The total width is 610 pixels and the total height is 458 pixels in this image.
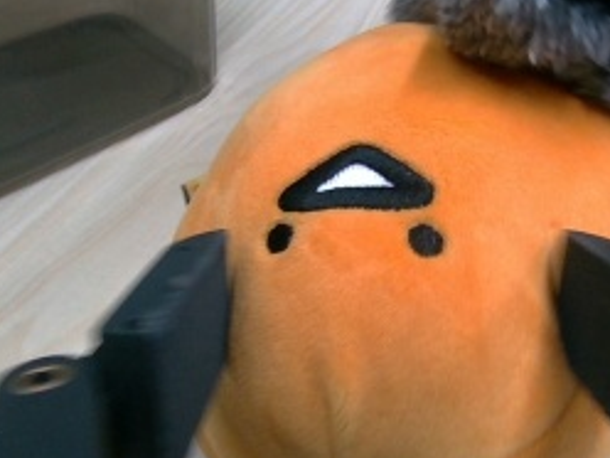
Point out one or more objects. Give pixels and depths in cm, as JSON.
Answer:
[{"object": "plush", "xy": [404, 343], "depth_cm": 8.1}]

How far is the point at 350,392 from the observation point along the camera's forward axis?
0.080 m

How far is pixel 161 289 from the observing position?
0.075m

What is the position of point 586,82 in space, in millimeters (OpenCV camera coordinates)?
(60, -31, 109)

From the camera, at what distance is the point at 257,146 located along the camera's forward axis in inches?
4.04

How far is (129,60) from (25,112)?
0.062m

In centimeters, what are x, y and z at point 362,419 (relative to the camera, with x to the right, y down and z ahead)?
(0.9, 2.9, 7.9)

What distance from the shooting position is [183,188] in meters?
0.236

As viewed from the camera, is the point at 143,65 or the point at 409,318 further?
the point at 143,65

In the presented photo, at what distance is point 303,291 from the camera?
0.283 feet

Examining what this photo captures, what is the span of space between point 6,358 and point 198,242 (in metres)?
0.130

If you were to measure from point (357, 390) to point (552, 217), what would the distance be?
44mm

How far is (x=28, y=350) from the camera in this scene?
18.6 cm

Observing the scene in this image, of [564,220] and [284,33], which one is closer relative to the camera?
[564,220]

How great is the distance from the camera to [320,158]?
0.313ft

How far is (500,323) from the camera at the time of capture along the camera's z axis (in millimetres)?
83

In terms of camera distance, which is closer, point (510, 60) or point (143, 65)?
point (510, 60)
